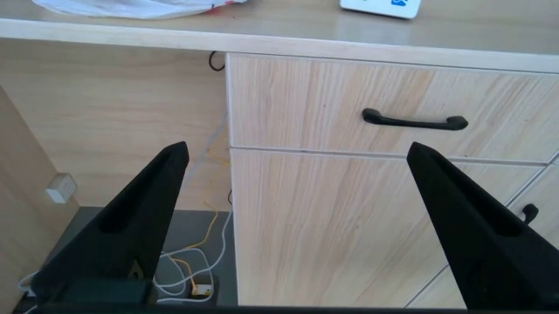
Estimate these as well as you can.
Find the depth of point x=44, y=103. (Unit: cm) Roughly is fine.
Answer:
91 cm.
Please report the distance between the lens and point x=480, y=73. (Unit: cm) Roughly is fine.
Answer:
Point x=480, y=73 sits about 30 cm away.
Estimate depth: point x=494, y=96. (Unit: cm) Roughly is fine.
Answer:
32 cm.
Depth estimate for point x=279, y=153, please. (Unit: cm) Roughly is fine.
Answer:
Looks like 38 cm.
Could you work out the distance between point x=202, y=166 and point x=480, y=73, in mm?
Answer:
Looks like 937 mm.
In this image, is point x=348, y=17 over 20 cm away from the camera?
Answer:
Yes
